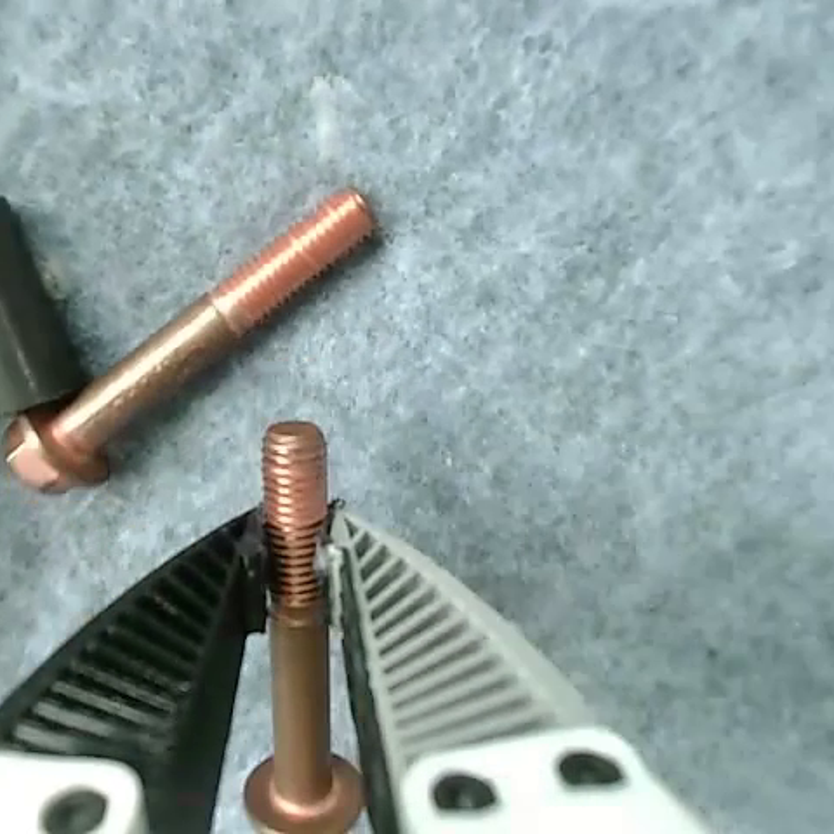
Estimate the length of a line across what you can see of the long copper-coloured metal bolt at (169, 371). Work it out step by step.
Actual size ≈ 7.3 cm
Edge pixels: (20, 477), (372, 228)
Size in the image = √((372 − 20)² + (477 − 228)²) = 431 px
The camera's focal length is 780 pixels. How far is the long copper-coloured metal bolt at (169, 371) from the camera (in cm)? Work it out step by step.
Depth = focal length × actual size ÷ size in the image = 780 × 7.3 ÷ 431 = 13.2 cm
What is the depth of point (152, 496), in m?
0.151
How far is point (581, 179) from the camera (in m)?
0.128
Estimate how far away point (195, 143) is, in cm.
13.0
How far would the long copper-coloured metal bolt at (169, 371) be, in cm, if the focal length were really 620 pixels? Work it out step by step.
Depth = focal length × actual size ÷ size in the image = 620 × 7.3 ÷ 431 = 10.5 cm
